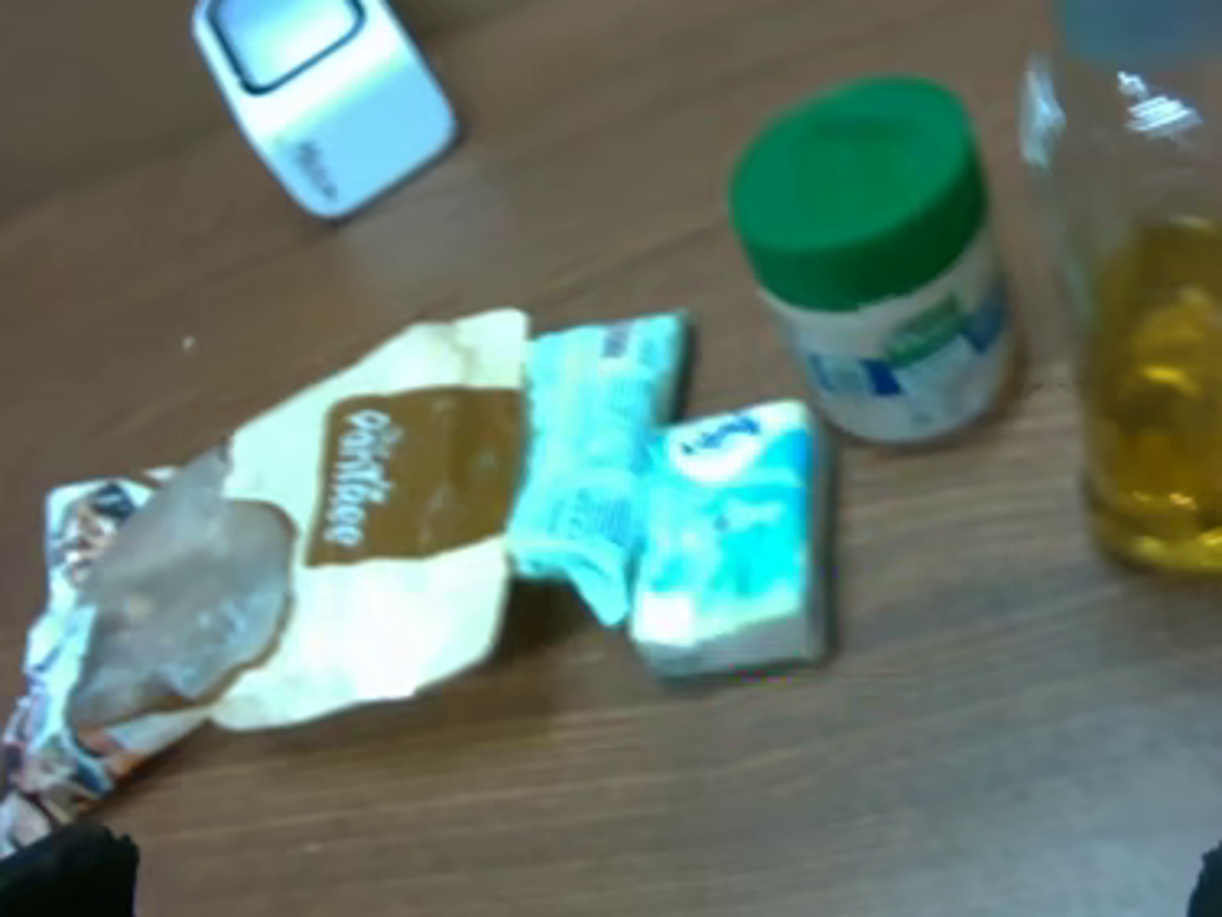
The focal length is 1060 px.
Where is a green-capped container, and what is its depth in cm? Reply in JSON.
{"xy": [856, 180], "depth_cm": 26.4}
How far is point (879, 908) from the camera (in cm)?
24.3
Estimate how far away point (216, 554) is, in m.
0.35
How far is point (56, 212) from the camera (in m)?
0.70
